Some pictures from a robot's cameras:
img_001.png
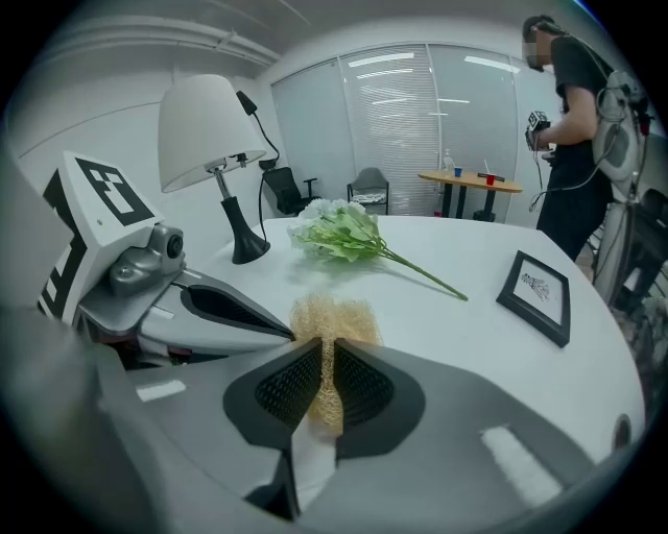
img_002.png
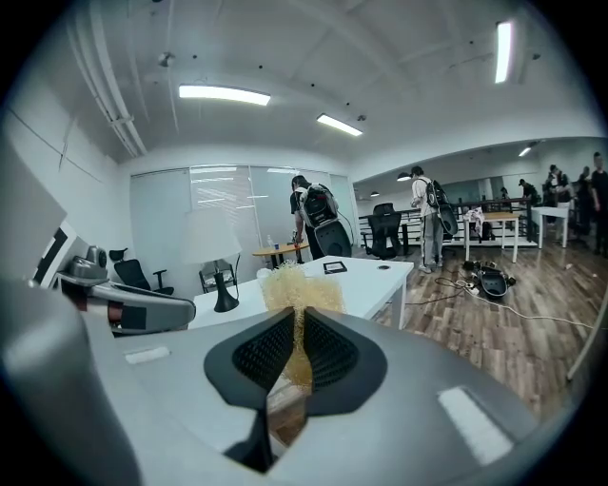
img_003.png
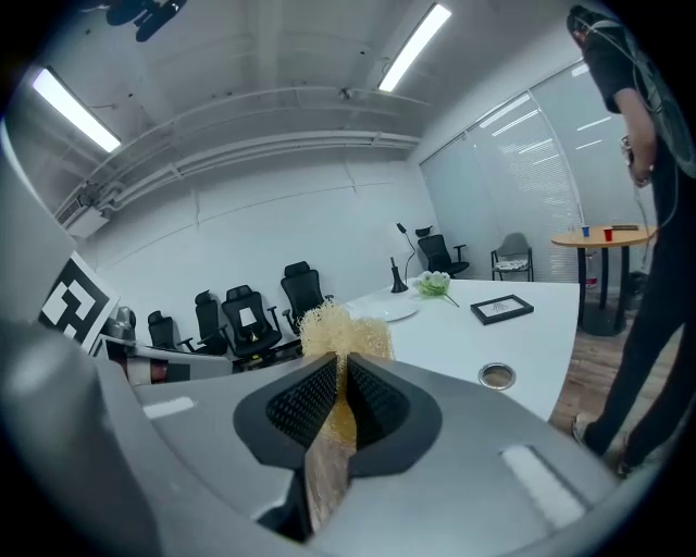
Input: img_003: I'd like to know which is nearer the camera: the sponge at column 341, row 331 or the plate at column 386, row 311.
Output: sponge
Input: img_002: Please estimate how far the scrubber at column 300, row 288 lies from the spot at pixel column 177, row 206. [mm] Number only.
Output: 2685
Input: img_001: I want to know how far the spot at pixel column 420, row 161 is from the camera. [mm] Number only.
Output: 1540
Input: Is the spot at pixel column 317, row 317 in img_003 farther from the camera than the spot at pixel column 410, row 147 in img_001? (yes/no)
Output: No.
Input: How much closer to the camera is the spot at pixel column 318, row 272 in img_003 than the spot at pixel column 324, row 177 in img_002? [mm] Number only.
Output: 1144
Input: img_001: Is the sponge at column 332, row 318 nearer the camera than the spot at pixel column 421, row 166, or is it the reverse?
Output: sponge at column 332, row 318
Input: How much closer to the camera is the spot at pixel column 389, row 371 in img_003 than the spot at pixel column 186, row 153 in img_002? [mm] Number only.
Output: 1702
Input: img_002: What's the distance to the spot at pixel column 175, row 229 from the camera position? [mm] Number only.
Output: 1797
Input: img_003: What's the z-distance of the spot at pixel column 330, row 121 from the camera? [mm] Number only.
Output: 2025
